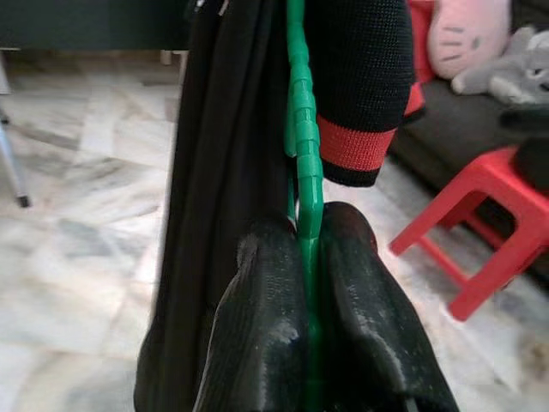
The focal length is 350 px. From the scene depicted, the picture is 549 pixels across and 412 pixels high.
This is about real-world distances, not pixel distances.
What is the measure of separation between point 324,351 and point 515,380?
47.89 inches

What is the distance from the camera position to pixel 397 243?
1.213 meters

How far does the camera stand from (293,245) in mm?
77

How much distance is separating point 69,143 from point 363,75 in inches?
49.72

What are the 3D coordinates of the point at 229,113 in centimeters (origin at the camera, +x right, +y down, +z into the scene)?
(-1.7, -3.1, 11.7)

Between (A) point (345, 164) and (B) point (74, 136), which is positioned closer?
(A) point (345, 164)

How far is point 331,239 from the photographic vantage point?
77 mm

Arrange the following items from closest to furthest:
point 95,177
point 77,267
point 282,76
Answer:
point 282,76
point 77,267
point 95,177

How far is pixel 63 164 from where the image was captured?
106.7 centimetres

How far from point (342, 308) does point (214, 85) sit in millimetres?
87

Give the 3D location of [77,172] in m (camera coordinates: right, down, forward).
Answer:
(-0.621, -0.102, 1.059)

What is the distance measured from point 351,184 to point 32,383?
0.866m

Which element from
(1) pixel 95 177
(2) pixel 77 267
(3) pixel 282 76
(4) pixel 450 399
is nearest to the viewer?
(4) pixel 450 399

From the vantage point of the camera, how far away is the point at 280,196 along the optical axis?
5.06 inches

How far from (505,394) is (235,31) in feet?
3.881

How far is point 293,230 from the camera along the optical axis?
0.284ft

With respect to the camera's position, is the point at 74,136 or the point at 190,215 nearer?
the point at 190,215

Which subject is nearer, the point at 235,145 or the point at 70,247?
the point at 235,145

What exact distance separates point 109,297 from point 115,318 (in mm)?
58

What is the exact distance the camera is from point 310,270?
0.077 metres

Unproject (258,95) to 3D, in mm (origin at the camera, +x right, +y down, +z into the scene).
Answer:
(-7, -39, 121)

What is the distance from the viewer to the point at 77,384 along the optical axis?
2.362 ft

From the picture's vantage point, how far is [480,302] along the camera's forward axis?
1051 mm
